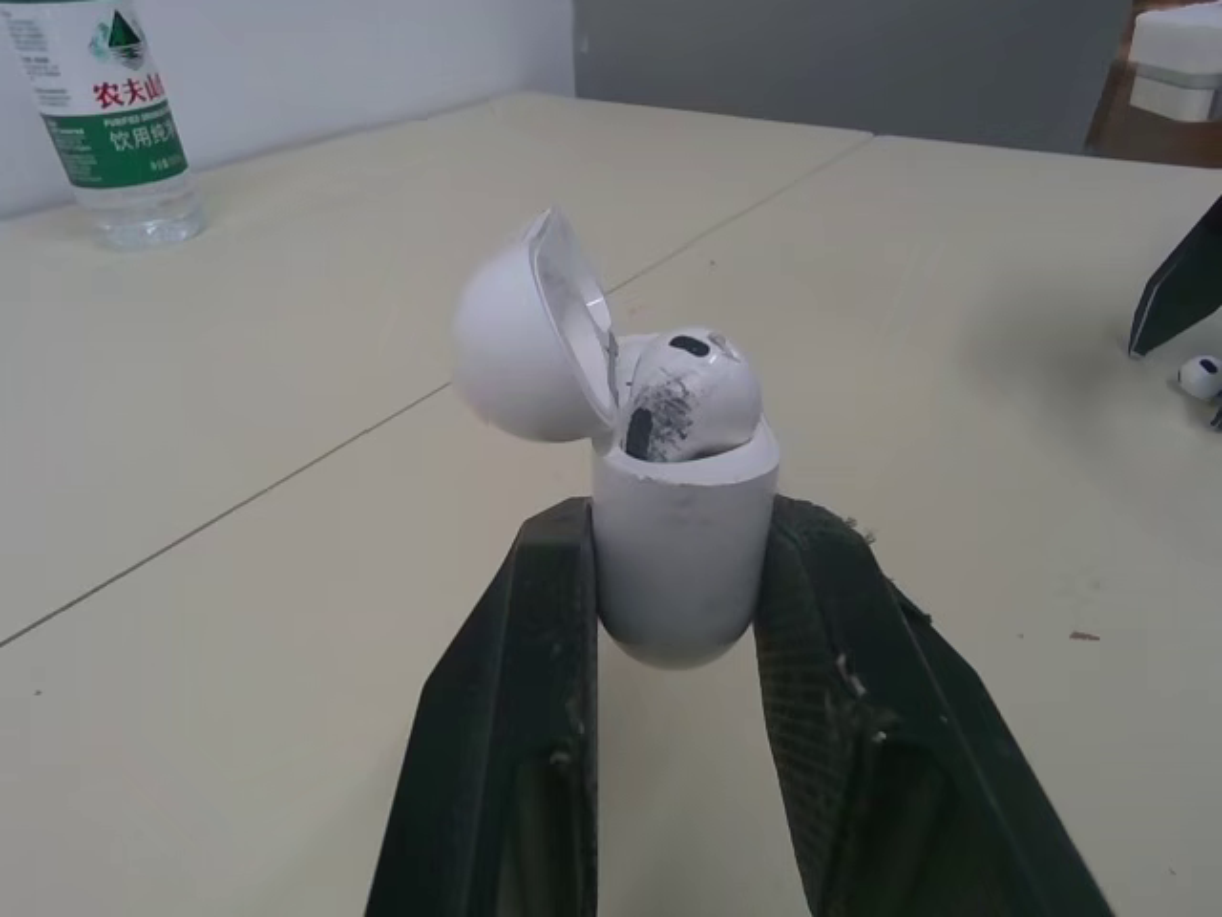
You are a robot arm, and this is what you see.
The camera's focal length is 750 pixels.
Prompt: Suppose the lid and the white earbud seen at (1190, 377) were aligned directly in front of the lens, one behind the other. Which would be hidden, the lid or the white earbud seen at (1190, 377)?
Response: the white earbud

Prompt: If the camera focused exactly on the white earbud seen at (1190, 377), would the lid be blurred because it lies in front of the focus or behind the focus?
Response: in front of the focus

Prompt: After the lid and the white earbud seen at (1190, 377) trade places, the lid ends up on which side of where it started in the image, right or left?
Response: right

Prompt: If this photo were mirrored by mistake, on which side of the white earbud seen at (1190, 377) would the lid appear, left or right?
Response: right

